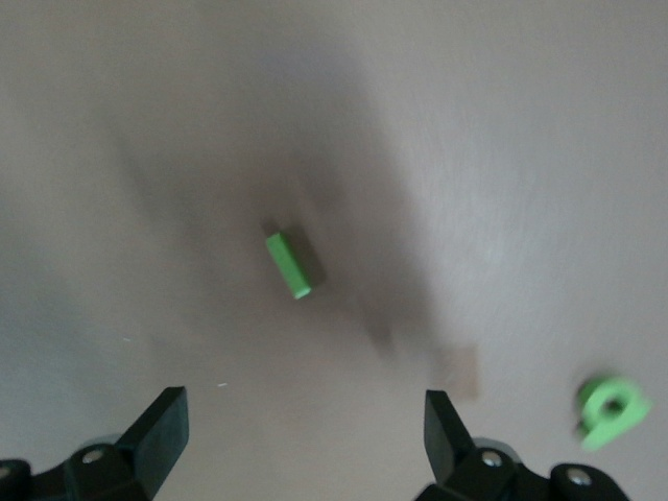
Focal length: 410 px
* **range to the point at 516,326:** 19.6 centimetres
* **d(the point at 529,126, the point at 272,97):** 11.8 centimetres
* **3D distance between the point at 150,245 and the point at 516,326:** 18.7 centimetres
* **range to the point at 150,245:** 20.7 centimetres
